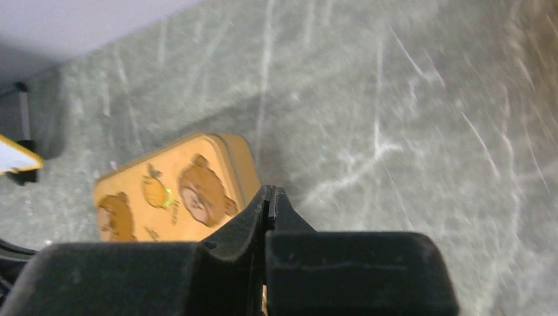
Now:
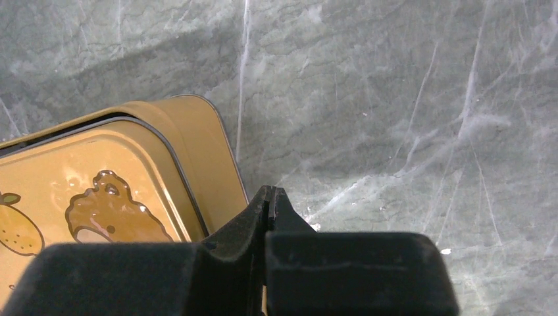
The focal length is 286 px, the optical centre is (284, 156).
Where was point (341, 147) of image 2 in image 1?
[311, 165]
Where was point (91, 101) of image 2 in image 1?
hidden
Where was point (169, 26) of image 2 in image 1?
[225, 103]
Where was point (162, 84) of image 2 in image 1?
[220, 133]
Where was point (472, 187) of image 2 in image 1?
[388, 188]
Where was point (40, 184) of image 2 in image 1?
[160, 172]
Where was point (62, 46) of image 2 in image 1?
[175, 115]
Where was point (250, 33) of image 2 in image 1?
[264, 105]
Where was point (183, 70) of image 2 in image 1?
[230, 125]
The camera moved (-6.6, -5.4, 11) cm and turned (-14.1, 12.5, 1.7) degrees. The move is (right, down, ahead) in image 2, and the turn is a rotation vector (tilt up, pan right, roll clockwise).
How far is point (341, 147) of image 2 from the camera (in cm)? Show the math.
Same point in image 1: (311, 165)
Lens distortion: small
Corrected for the turn = (311, 165) rotated by (14.1, -12.5, -1.7) degrees = (247, 93)
Parallax in x = 247 - 341 = -94 px
Pixels from centre = 247 - 284 = -37 px
Depth = (focal length × move right - pixels from centre × move ahead) / parallax = (286 × (-6.6) - (-37) × 11) / (-94) = (-1887.6 - (-407)) / (-94) = -1480.6 / (-94) = 15.8 cm
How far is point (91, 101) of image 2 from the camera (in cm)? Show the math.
Same point in image 1: hidden, so can't triangulate
Depth by eye ≈ 18.2 cm
